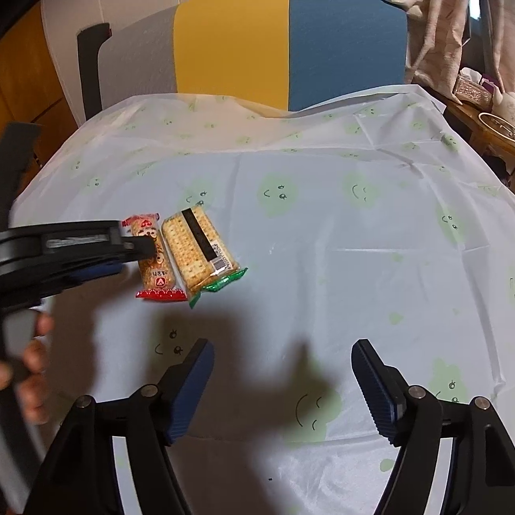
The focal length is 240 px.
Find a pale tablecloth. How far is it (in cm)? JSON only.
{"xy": [364, 245], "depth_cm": 23.4}
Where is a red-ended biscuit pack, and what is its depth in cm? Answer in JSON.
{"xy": [157, 272], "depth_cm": 19.5}
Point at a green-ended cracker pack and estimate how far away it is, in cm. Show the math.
Position in the image: (196, 250)
Endpoints: (172, 262), (219, 235)
Span in the image = sqrt((219 - 172)**2 + (262 - 235)**2) = 54 px
Actual span ~ 5.0 cm
Depth = focal length * actual span / span in the image = 240 * 5.0 / 54 = 22.2 cm
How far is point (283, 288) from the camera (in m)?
0.213
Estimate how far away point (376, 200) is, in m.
0.266
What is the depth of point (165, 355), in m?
0.182
